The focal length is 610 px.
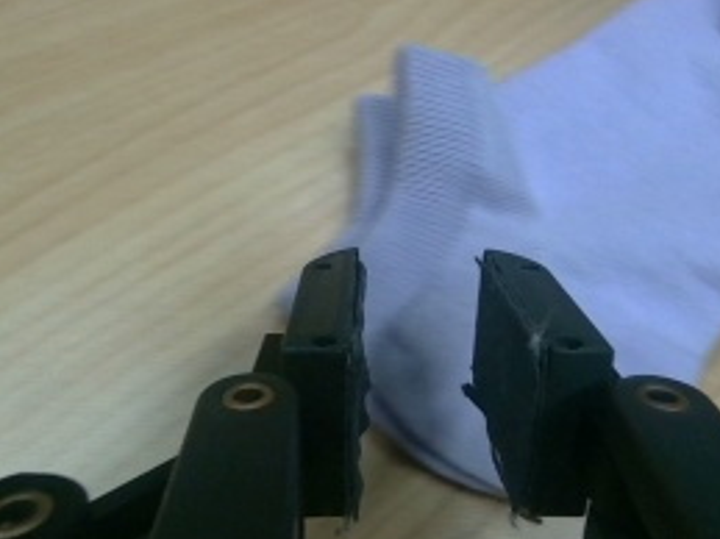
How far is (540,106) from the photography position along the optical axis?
0.540 feet

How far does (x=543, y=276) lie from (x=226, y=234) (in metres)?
0.079

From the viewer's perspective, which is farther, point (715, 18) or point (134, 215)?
point (715, 18)

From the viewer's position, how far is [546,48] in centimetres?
18.3

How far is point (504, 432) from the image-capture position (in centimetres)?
8.2

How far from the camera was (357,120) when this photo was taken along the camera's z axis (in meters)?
0.162

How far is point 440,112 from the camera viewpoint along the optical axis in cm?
13.5

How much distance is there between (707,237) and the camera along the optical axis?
145mm

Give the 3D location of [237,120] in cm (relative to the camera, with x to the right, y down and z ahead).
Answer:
(-3.2, -3.9, 15.9)

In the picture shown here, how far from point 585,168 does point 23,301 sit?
0.453 ft

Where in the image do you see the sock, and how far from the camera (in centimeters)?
[663,170], 15.9 centimeters

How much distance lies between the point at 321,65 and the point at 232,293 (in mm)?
75

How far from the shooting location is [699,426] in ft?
0.208

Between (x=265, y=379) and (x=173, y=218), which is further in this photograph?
(x=173, y=218)

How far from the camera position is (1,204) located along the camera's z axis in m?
0.140

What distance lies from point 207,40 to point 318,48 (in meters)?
0.031

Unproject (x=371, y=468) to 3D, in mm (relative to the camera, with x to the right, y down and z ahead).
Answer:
(2, 39, 118)

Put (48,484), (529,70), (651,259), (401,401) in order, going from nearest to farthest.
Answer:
(48,484) < (401,401) < (651,259) < (529,70)
